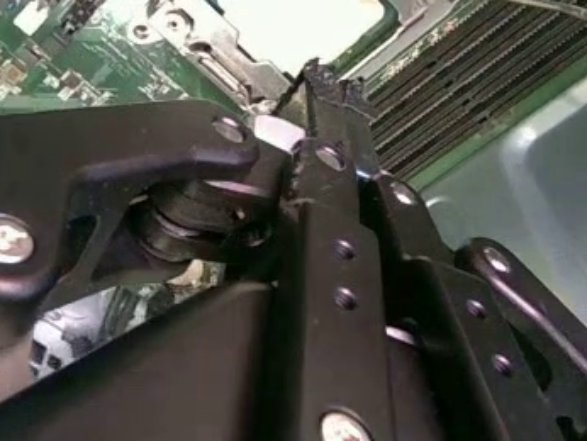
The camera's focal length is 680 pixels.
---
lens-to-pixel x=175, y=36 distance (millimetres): 215
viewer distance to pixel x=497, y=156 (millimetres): 248
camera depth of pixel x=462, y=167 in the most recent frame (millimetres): 257
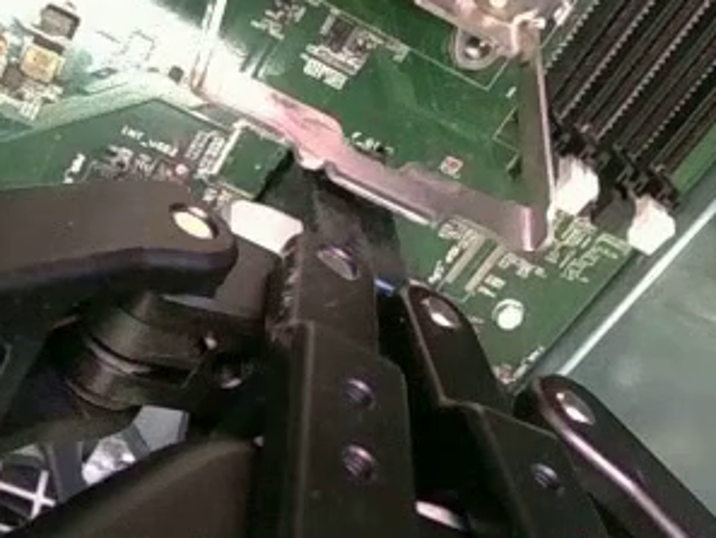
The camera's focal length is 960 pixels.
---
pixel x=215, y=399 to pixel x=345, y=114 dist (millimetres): 103
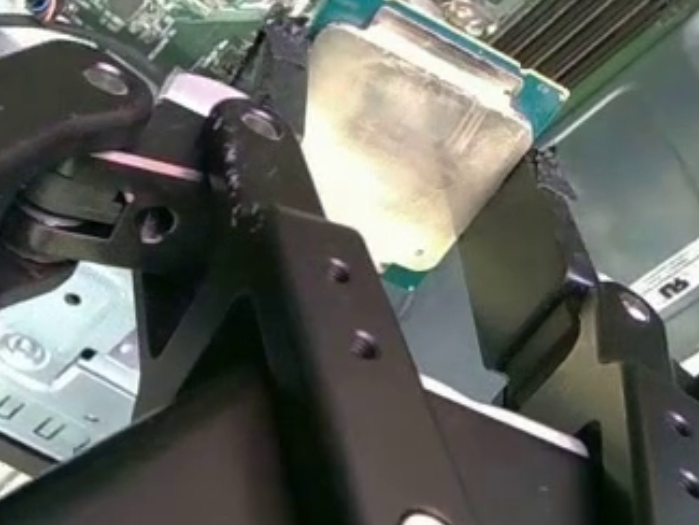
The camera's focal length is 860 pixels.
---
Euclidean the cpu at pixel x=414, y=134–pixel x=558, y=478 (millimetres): 71
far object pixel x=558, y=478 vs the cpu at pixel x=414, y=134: cpu at pixel x=414, y=134
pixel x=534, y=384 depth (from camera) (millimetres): 120
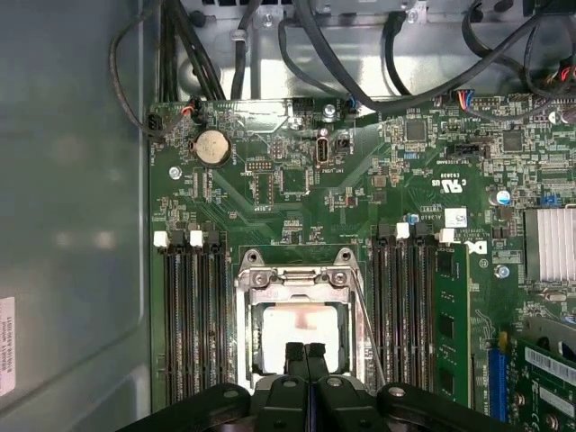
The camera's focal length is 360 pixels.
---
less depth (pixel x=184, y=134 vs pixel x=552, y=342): pixel x=552, y=342
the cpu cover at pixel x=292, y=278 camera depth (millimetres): 208
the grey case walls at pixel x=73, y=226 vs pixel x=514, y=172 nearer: grey case walls at pixel x=73, y=226
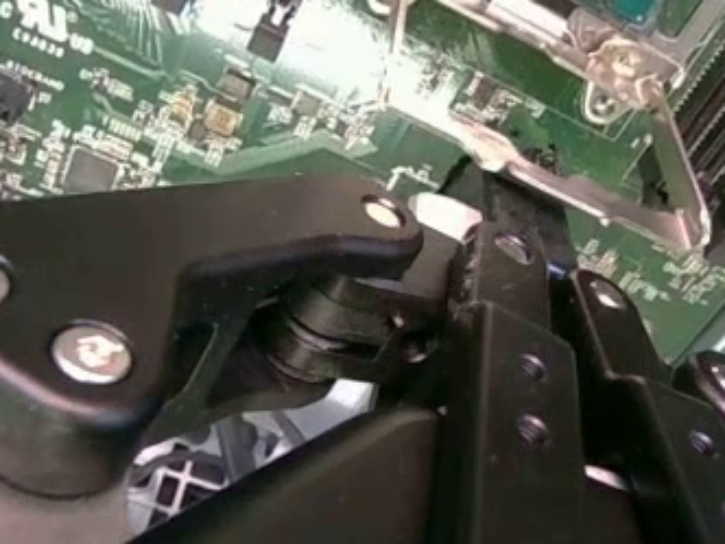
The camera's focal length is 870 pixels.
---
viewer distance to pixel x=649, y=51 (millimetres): 183
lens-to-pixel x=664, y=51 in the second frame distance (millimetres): 200
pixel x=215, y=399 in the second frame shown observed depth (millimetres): 113
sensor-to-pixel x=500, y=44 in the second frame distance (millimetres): 196
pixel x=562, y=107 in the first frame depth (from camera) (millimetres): 240
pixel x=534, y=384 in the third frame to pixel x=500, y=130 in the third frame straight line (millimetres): 46
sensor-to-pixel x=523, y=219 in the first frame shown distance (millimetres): 223
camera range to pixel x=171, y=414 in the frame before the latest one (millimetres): 92
